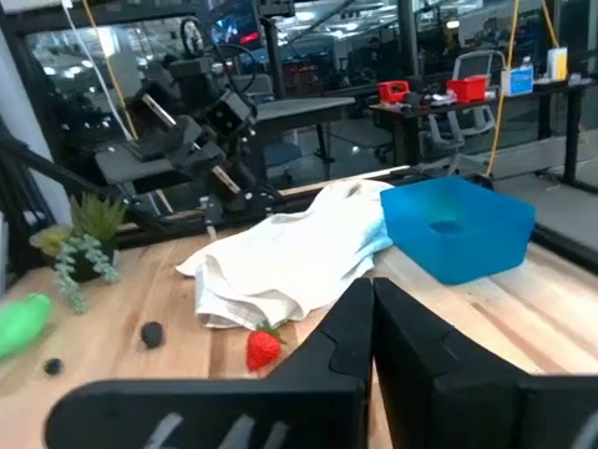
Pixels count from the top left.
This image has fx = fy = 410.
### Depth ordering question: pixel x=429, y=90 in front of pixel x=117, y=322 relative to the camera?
no

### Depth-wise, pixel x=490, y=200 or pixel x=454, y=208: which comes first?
pixel x=490, y=200

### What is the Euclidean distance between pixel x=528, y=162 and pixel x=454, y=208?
around 3.81 metres

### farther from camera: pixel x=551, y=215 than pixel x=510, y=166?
no

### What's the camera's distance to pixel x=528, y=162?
around 3.77 metres

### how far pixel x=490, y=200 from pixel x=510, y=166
around 3.79 metres

